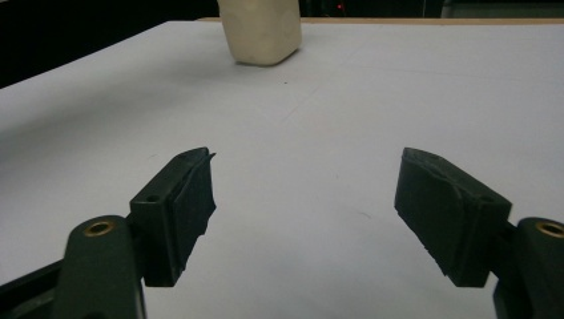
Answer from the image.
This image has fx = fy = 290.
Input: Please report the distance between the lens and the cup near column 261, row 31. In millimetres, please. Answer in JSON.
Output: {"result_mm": 333}
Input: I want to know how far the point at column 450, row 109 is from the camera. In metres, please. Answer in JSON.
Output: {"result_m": 0.235}
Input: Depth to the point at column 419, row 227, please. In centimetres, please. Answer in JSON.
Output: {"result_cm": 9.0}
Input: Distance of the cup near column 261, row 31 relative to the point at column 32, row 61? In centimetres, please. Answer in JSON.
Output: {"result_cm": 63.2}
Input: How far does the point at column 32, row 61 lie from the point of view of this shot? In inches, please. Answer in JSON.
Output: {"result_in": 25.6}
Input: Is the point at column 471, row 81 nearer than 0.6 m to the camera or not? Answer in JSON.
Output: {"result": true}
